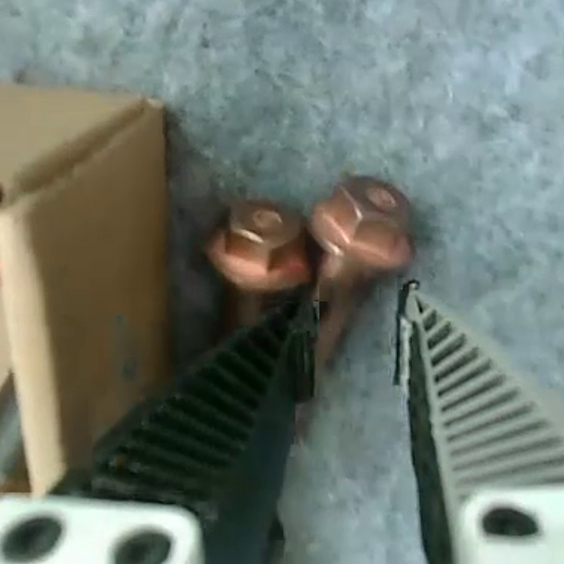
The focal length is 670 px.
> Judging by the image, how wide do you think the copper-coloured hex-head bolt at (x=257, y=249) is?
around 1.6 cm
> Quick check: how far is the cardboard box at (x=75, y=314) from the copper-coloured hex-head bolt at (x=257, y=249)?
around 3.4 cm
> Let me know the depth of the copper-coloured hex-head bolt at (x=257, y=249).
around 11.7 cm
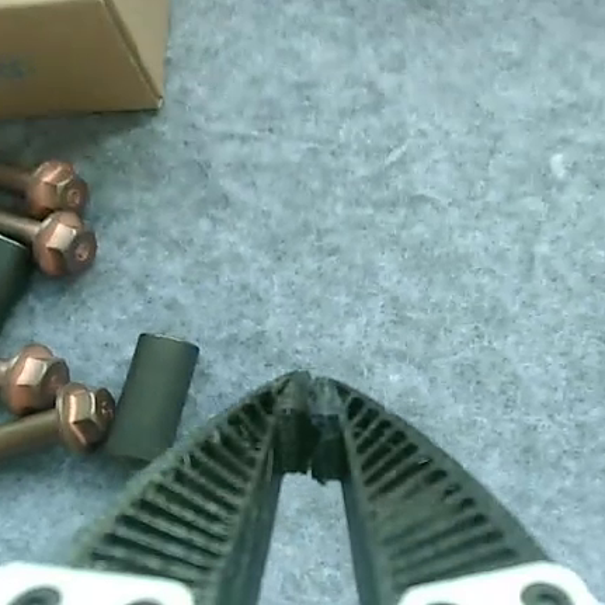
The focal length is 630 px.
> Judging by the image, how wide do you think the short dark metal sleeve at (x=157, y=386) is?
around 1.7 cm
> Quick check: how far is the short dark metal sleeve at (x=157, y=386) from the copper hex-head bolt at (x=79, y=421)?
around 2.3 cm
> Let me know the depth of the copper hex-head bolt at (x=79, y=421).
around 17.3 cm
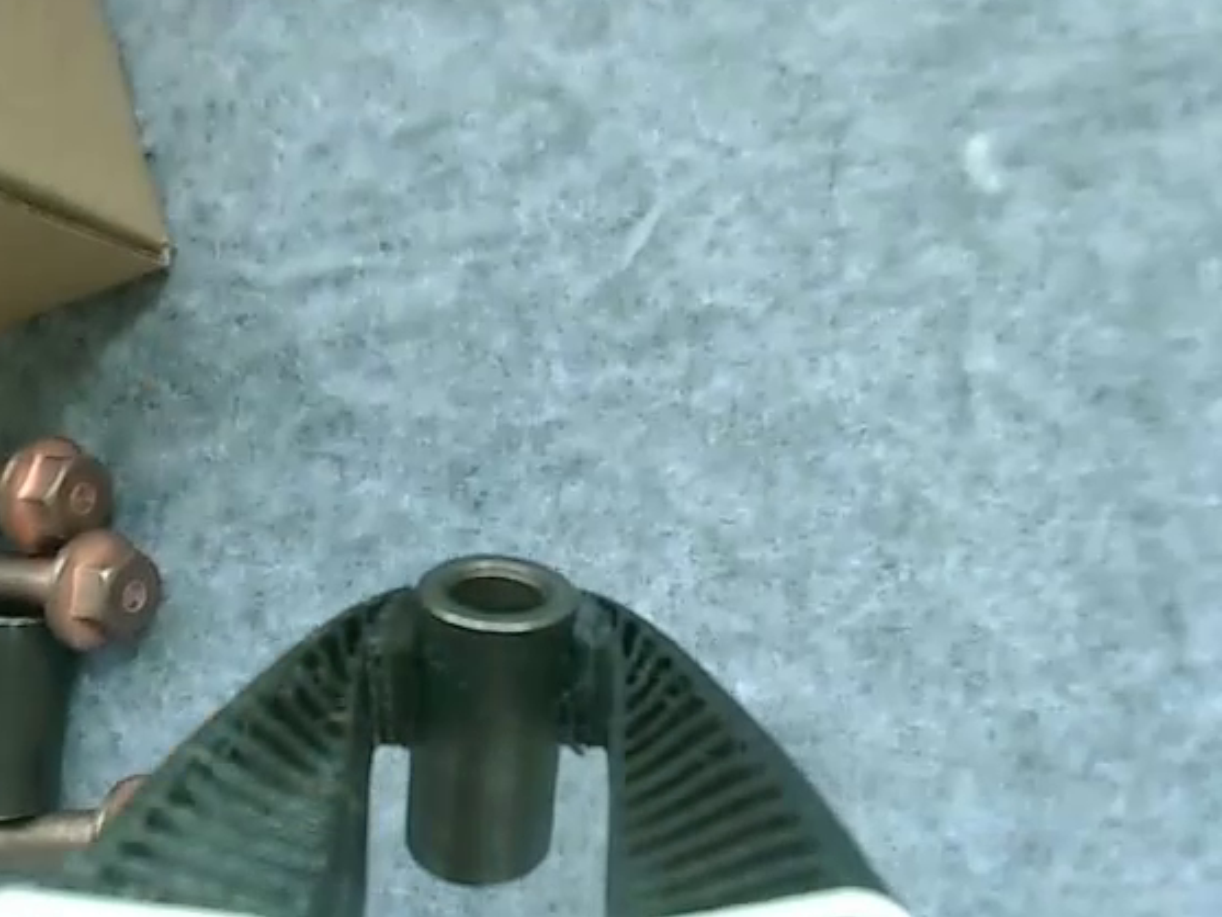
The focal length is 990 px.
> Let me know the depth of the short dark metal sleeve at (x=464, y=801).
around 11.3 cm
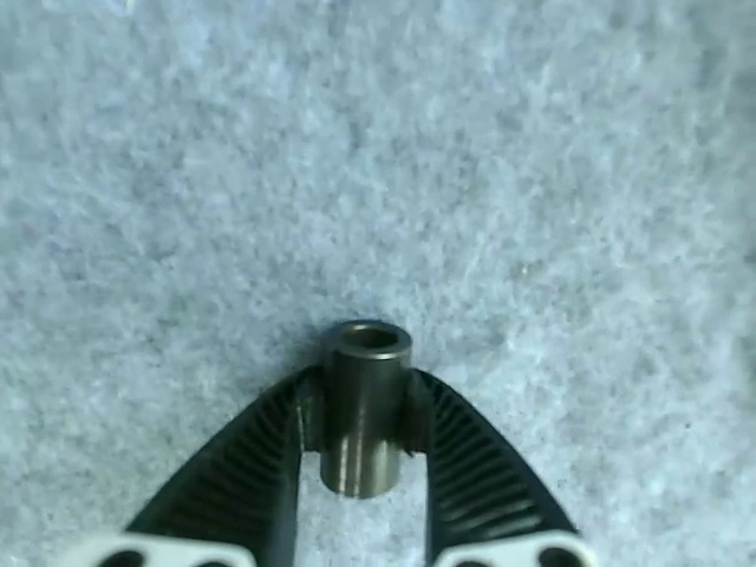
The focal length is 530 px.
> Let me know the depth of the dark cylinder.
around 9.9 cm
